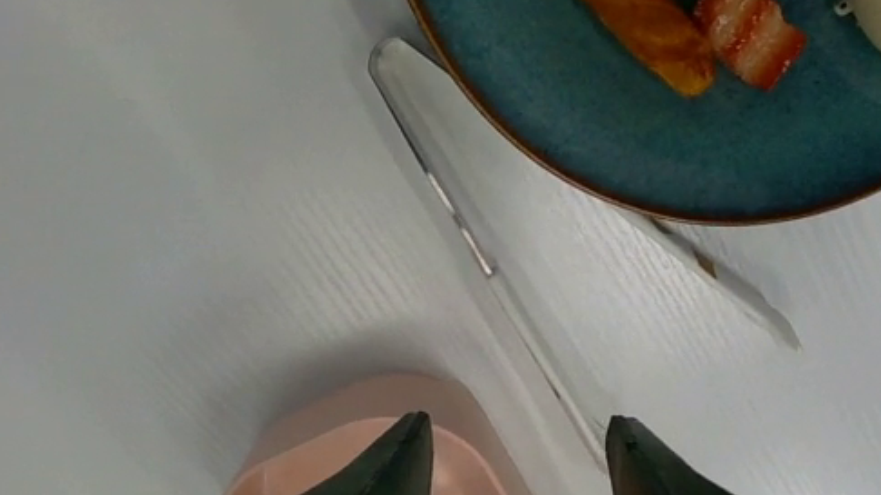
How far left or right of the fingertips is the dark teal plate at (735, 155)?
Right: 6.5 cm.
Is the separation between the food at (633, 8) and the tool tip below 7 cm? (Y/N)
N.
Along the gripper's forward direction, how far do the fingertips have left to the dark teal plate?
11.0 cm.
